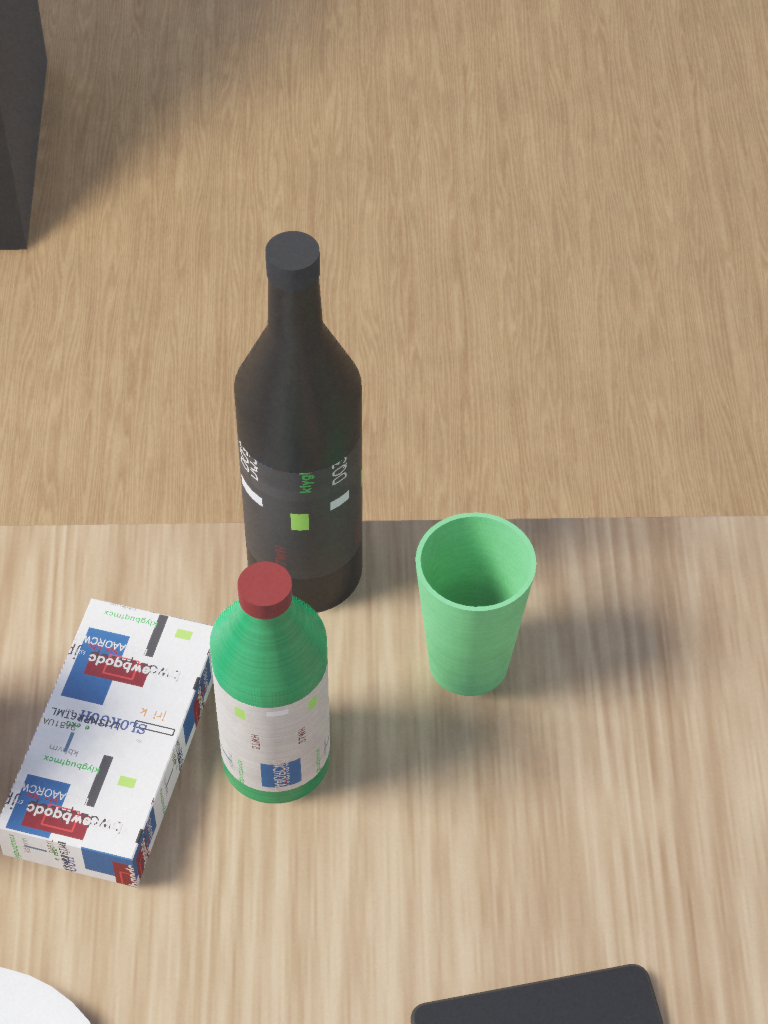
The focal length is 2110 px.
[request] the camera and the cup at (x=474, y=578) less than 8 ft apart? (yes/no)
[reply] yes
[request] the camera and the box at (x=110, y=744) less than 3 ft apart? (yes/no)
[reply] no
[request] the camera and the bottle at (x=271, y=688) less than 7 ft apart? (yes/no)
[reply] yes
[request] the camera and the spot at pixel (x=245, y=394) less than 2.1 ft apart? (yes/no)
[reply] no
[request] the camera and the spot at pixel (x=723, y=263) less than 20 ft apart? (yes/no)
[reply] yes
